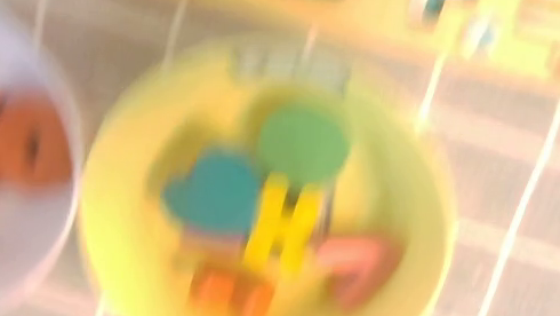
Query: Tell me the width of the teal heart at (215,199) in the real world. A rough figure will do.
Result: 0.03 metres.
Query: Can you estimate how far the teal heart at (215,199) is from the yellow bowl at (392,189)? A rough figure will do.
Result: 0.07 metres.
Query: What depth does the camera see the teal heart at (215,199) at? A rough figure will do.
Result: 0.24 metres.
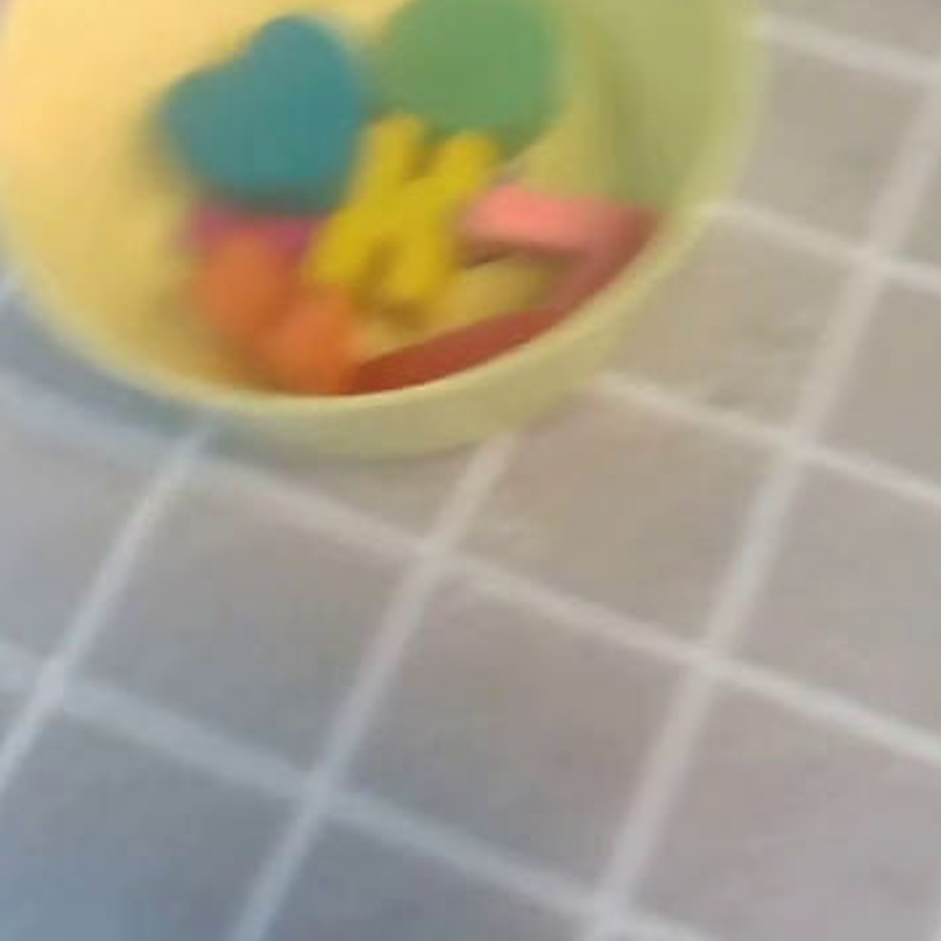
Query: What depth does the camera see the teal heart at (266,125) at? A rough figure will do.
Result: 0.27 metres.
